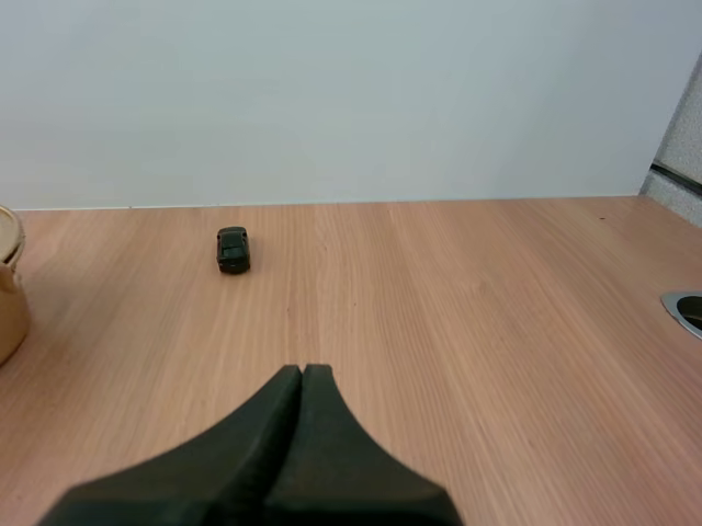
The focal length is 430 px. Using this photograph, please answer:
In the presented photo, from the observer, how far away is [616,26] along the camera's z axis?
1.375ft

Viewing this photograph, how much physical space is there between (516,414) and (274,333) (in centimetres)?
17.2

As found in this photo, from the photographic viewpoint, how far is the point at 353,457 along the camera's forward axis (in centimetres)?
6.7

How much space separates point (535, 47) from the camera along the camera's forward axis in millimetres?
421

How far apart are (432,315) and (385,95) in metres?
0.234

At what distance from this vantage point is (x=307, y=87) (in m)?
0.417

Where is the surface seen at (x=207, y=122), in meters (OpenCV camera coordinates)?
(-0.147, -0.146, 0.426)

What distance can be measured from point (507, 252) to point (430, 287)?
0.334 ft

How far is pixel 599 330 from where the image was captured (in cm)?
32.6

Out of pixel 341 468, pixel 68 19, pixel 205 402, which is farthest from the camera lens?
pixel 68 19

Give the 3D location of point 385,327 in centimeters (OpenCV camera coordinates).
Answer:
(2.4, 4.5, 32.3)

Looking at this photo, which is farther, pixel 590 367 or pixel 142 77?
pixel 142 77

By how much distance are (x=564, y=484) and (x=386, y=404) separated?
105 mm

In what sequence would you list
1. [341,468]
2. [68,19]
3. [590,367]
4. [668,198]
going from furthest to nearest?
[668,198], [68,19], [590,367], [341,468]

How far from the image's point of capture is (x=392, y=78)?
0.421 m

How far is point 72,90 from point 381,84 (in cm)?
29.3

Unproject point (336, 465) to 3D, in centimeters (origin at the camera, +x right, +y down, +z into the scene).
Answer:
(-0.3, 3.0, 6.3)

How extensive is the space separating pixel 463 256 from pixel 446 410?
0.592 feet

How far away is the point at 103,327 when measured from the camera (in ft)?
1.031

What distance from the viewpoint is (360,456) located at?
68 mm

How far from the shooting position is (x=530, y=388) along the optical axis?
277mm

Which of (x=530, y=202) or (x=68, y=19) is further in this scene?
(x=530, y=202)

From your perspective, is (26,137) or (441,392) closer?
(441,392)
